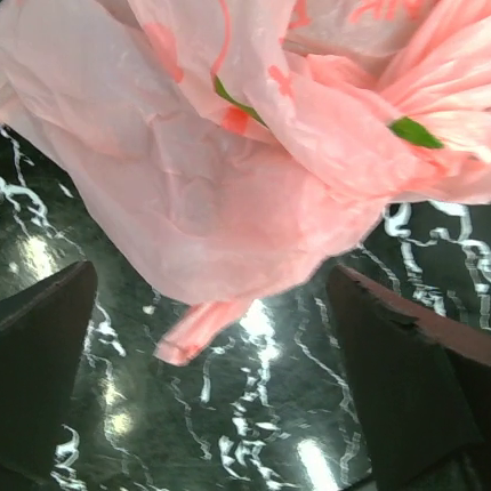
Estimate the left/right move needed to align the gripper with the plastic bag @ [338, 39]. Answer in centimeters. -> For the plastic bag @ [338, 39]: 5.1 centimeters to the right.
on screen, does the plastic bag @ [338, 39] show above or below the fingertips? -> The plastic bag @ [338, 39] appears above the fingertips in the camera image.
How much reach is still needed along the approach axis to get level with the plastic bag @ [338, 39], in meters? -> 0.092 meters from the fingertips.
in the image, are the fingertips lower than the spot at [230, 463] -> No.
